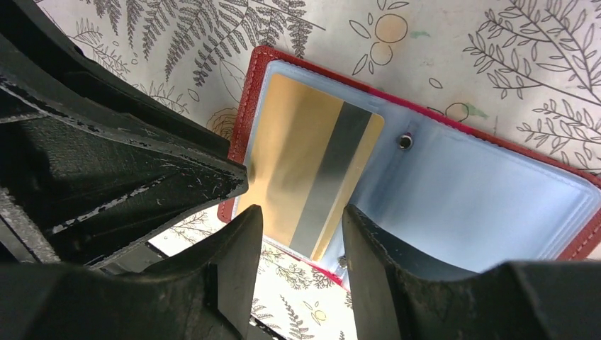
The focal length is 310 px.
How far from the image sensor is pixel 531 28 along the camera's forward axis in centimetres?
10.6

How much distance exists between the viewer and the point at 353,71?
0.441ft

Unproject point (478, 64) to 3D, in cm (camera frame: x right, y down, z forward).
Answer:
(6.6, -4.1, 11.5)

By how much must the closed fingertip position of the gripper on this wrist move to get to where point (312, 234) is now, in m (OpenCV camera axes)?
(0.005, 0.014, 0.011)

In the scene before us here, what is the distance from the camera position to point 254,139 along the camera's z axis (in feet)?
0.51

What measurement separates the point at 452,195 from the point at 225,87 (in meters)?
0.12

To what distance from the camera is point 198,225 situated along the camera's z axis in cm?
20.6

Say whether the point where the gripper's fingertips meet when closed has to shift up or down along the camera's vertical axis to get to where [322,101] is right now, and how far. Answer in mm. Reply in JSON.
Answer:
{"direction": "up", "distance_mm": 50}

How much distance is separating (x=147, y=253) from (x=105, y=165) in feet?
0.50

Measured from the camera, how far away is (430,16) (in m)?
0.12

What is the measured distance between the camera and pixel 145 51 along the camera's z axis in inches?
6.96

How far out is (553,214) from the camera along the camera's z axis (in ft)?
0.39

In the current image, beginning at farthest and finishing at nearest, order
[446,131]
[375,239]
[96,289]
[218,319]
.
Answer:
[446,131], [375,239], [218,319], [96,289]

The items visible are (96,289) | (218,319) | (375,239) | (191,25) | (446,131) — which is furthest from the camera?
(191,25)

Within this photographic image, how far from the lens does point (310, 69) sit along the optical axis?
14.1 centimetres

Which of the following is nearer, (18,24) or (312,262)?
(18,24)

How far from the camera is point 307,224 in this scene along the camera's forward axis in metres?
0.16

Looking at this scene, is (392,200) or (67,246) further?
(392,200)

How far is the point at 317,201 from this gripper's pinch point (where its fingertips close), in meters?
0.009

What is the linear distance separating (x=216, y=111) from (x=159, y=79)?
43 mm

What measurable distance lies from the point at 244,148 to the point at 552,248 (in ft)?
0.48

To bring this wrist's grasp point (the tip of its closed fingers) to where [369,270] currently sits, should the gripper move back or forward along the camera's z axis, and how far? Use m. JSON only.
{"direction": "back", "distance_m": 0.064}

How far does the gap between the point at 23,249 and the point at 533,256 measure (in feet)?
0.63

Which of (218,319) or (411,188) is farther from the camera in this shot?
(411,188)

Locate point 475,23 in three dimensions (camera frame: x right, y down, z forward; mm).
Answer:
(63, -55, 111)

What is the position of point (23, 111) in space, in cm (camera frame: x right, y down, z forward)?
(-7.9, -1.7, 8.6)
